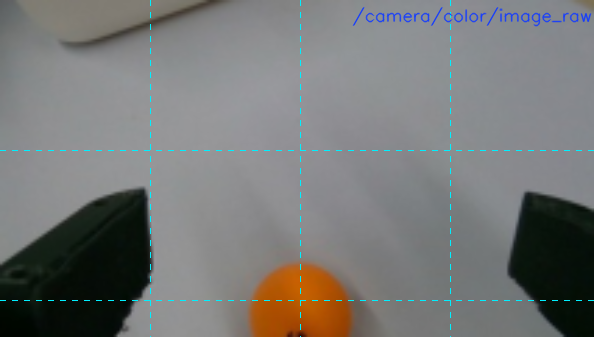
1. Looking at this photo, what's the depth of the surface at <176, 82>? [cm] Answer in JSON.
{"value_cm": 24.7}
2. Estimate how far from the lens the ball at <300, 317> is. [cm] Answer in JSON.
{"value_cm": 12.5}
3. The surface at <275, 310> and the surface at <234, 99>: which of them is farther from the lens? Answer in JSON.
{"value": "surface at <234, 99>"}
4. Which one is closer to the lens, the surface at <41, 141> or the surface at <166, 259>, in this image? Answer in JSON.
{"value": "surface at <166, 259>"}
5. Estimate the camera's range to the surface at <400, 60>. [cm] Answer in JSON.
{"value_cm": 24.8}
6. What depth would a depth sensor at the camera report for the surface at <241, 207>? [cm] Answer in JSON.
{"value_cm": 19.2}
